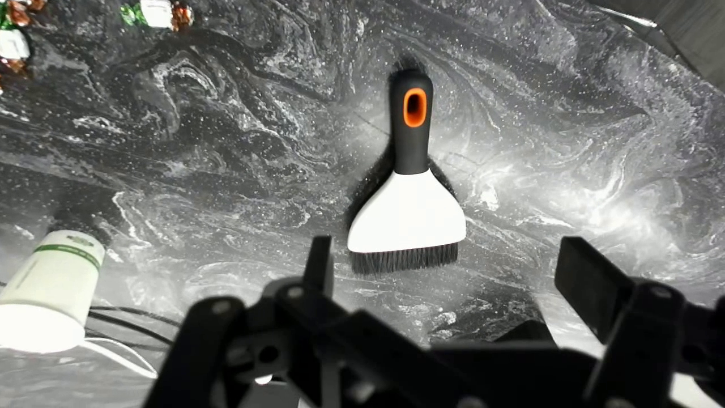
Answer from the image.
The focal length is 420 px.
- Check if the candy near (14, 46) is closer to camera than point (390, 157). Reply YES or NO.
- YES
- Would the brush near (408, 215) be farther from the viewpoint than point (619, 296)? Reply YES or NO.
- YES
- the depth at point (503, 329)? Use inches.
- Roughly 30.6 inches from the viewpoint.
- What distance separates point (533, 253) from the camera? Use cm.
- Maybe 61.0 centimetres.
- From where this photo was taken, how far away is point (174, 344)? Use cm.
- That's 9.3 centimetres.
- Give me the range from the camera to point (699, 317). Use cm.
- Somewhere near 11.2 centimetres.
